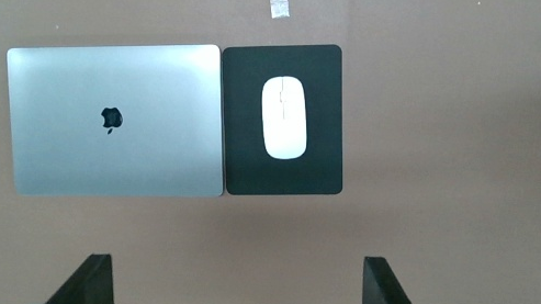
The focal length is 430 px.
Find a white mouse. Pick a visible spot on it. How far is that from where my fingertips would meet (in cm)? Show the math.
Where the fingertips would meet: pixel (239, 266), depth ≈ 16.4 cm
White mouse: pixel (282, 92), depth ≈ 58.3 cm
Forward = object depth - fingertip depth = 58.3 - 16.4 = 41.9 cm
Right of the fingertips ≈ 3.3 cm
Down from the fingertips ≈ -8.0 cm
Straight-line distance = √(forward² + right² + down²) = √(41.9² + 3.3² + (-8.0)²) = 42.8 cm
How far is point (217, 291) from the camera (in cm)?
61.5
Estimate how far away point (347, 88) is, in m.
0.580
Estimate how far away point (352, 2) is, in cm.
57.0
